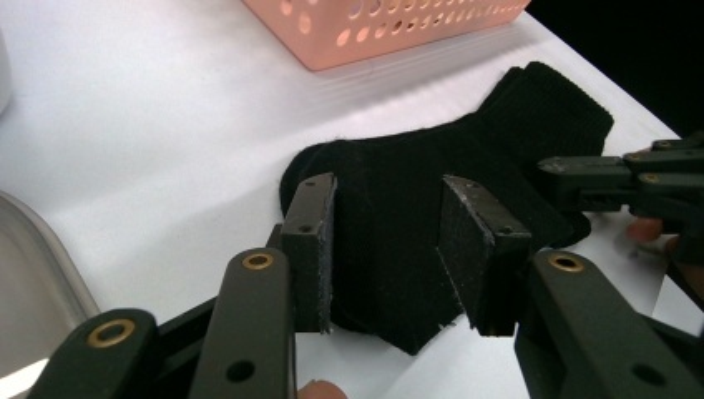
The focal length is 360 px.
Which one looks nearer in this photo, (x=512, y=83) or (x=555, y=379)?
(x=555, y=379)

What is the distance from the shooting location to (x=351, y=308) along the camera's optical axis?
11.9cm

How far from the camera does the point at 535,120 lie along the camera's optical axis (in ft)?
0.770

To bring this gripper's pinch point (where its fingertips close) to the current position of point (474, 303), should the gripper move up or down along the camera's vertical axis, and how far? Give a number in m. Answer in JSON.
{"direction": "down", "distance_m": 0.022}

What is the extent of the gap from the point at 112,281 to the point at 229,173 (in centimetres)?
5.5

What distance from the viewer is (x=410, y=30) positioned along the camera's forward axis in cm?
22.3

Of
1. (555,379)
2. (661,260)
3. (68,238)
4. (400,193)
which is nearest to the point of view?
(555,379)

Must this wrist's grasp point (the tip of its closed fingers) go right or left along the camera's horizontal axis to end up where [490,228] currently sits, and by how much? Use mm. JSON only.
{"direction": "right", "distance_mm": 20}

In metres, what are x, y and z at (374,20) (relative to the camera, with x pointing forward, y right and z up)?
(0.188, 0.012, 0.094)

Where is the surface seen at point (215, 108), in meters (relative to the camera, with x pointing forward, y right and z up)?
(0.157, -0.060, 0.040)

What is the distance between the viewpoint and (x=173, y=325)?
6.5 cm

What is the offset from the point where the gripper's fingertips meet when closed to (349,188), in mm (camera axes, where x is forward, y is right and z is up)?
(30, -11, 6)

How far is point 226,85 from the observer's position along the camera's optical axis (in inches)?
6.59

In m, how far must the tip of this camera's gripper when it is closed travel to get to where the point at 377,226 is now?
0.033

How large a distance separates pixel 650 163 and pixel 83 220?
246mm

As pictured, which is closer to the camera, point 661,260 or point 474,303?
point 474,303

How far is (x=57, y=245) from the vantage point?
0.106 m

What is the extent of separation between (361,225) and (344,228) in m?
0.010

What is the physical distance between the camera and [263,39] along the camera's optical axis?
0.640 ft

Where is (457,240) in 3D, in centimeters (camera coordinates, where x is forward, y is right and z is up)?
(9.4, 2.7, -1.1)

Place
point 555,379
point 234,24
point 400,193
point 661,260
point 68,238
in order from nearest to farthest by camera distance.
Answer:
1. point 555,379
2. point 68,238
3. point 400,193
4. point 234,24
5. point 661,260

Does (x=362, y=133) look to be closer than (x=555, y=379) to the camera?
No

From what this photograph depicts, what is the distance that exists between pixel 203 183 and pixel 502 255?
10.8 centimetres

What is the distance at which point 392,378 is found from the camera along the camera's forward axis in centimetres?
12.4

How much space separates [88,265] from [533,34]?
15.71 inches

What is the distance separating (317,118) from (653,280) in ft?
0.702

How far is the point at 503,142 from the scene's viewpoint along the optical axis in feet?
0.704
